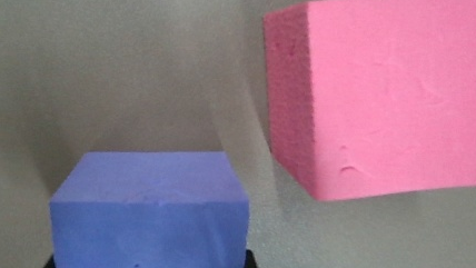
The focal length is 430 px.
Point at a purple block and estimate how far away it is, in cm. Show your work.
Location: (150, 226)
Edges: (57, 265), (241, 265)
Apparent size = 241 − 57 = 184 px
Physical size ≈ 5.6 cm
Distance from the camera = focal length × physical size / apparent size = 430 × 5.6 / 184 = 13.1 cm
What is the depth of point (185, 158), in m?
0.175
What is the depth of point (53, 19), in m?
0.176
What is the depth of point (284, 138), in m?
0.161
